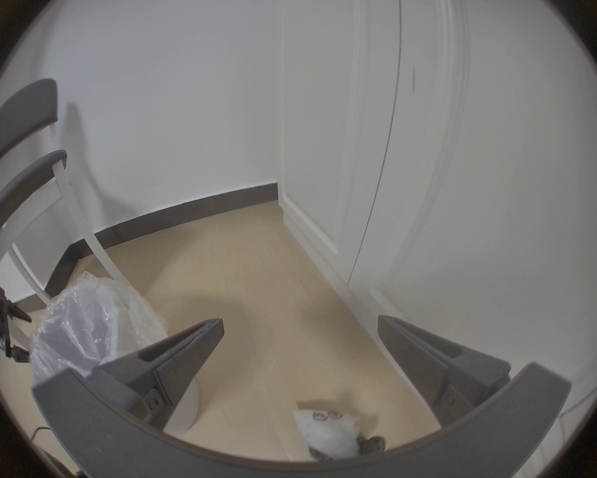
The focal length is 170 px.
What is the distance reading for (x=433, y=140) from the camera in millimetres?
119

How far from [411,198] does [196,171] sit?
2.389 ft

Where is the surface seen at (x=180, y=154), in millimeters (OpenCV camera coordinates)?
(-458, -325, 523)

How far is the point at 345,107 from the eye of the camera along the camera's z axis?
20.2cm

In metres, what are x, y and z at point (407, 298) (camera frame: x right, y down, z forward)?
(0.154, 0.085, 0.206)

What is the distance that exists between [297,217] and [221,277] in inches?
11.24

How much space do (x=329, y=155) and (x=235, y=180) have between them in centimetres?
54.8

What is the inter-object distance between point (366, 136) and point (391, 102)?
0.056 meters

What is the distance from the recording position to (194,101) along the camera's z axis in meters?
0.435

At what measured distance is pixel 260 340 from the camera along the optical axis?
0.331 m

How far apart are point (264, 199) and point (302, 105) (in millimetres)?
556

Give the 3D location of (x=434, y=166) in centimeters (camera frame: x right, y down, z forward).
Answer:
(13.4, -7.0, 12.9)

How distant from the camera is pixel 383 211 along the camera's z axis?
0.687ft

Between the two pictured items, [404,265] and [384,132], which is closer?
[384,132]

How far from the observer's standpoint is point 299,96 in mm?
291

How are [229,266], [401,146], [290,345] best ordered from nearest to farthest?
[401,146]
[290,345]
[229,266]

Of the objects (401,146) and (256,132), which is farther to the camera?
(256,132)

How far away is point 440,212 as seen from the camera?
0.140 m

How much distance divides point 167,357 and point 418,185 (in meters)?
0.230

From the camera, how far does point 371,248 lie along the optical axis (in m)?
0.253

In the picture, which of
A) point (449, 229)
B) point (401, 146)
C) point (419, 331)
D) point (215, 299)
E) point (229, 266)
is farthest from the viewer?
point (229, 266)

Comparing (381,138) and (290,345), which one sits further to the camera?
(290,345)

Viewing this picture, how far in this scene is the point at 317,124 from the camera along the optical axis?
0.273m
